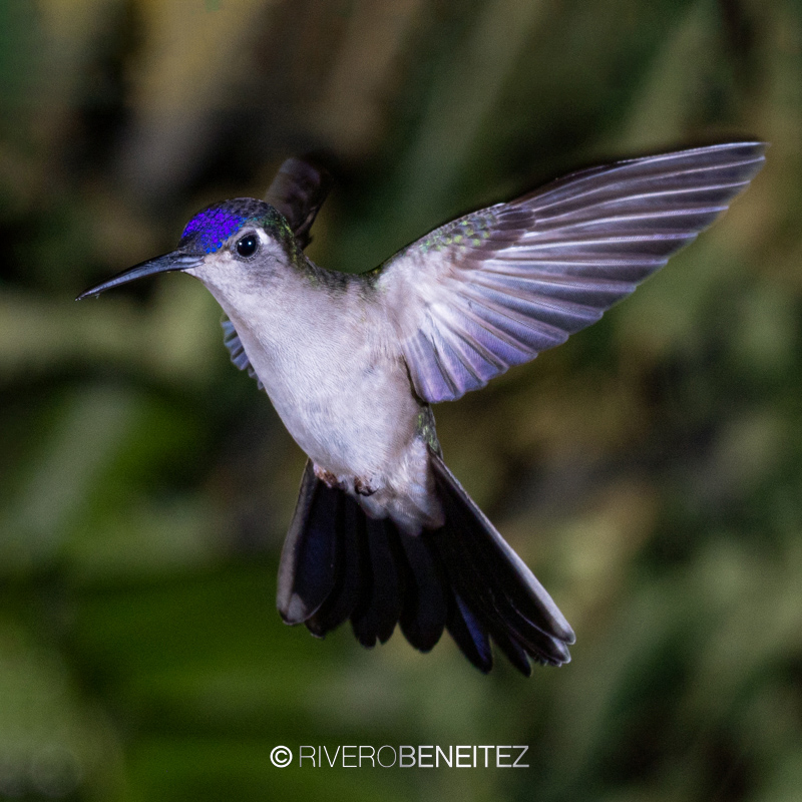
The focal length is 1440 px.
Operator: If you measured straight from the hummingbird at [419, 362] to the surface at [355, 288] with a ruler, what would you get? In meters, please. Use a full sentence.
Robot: The actual distance between the hummingbird at [419, 362] and the surface at [355, 288] is close to 0.020m.
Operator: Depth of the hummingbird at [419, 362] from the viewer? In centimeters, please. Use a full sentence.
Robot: The hummingbird at [419, 362] appears at a camera distance of 29.0cm.
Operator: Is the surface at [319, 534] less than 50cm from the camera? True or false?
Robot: true
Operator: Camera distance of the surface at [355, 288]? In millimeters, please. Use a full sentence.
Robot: Relative to the camera, the surface at [355, 288] sits at a depth of 285mm.
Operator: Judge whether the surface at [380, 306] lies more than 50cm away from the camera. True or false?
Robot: false
